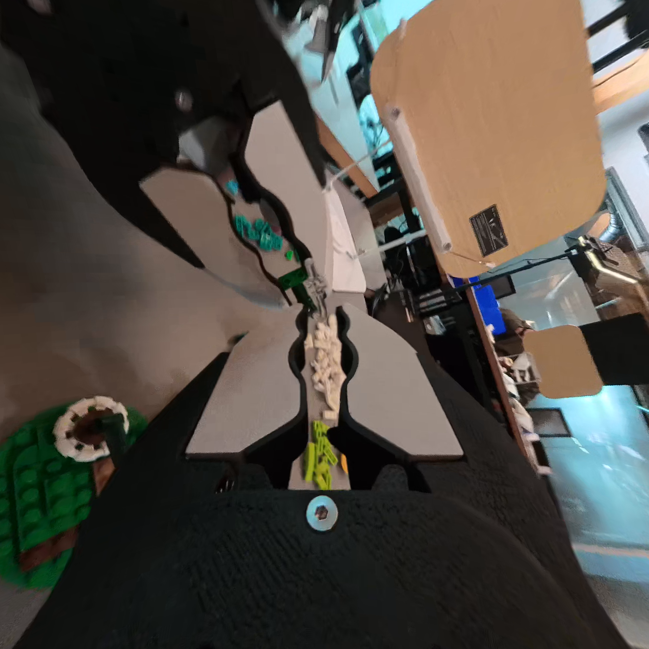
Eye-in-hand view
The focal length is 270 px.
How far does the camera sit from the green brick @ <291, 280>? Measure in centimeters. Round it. Its depth is about 15cm.
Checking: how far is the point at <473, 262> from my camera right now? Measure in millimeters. Approximately 437mm.
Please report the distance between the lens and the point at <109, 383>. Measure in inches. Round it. It's 6in away.
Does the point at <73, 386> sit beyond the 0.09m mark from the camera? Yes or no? yes
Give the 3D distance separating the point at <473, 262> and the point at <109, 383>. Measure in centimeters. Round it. About 48cm, straight-line.
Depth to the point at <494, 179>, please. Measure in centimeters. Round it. Approximately 38cm.
